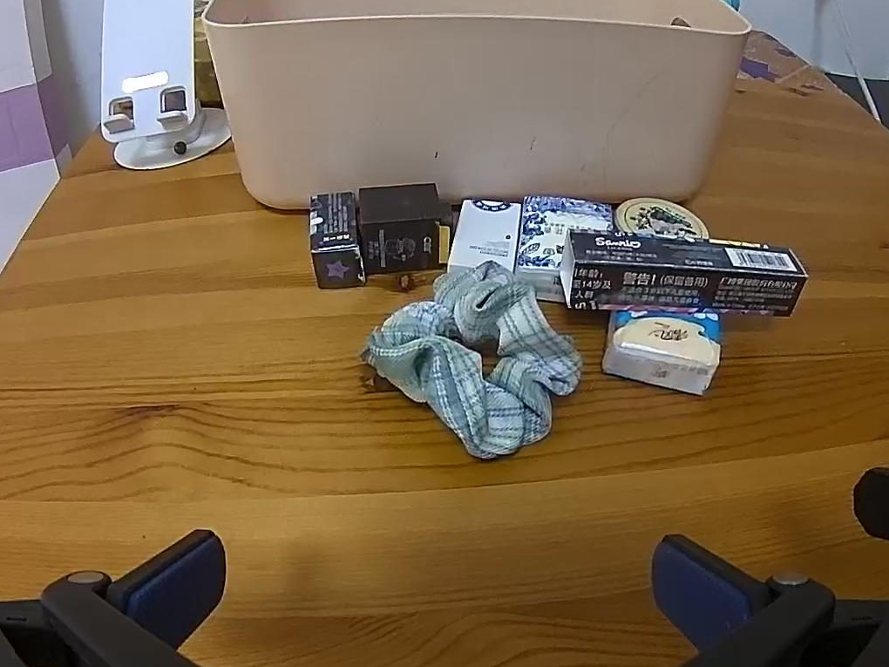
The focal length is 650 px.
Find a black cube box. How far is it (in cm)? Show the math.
Location: (398, 221)
Endpoints: (398, 186), (403, 271)
Span in pixels = √((403 − 398)² + (271 − 186)²) = 85 px
True span ≈ 4.3 cm
Distance = focal length × true span / span in pixels = 650 × 4.3 / 85 = 32.9 cm
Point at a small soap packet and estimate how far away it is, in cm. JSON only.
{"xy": [655, 346], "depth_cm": 26.1}
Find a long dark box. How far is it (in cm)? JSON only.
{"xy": [607, 271], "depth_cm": 26.0}
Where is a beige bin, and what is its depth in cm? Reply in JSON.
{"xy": [471, 71], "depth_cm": 28.1}
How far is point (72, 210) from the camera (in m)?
0.38
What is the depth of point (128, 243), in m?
0.35
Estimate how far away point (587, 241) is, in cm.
26.6
